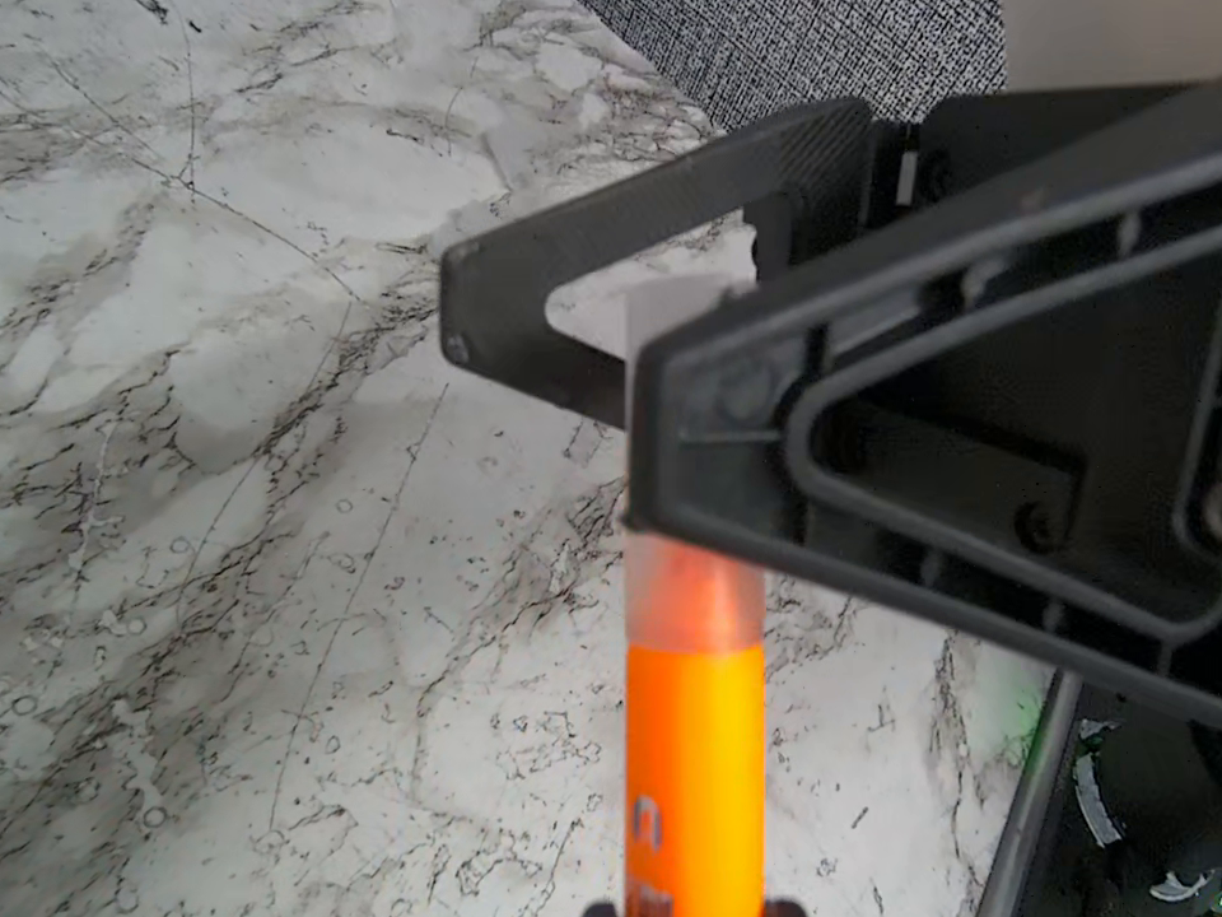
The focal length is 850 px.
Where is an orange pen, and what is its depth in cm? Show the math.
Position in the image: (696, 781)
Edge pixels: (625, 871), (764, 871)
Size in the image = 764 - 625 = 139 px
Real size ≈ 1.4 cm
Depth = focal length · real size / size in the image = 850 · 1.4 / 139 = 8.6 cm
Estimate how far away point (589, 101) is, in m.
0.549
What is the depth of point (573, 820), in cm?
28.2
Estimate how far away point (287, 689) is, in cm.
26.8
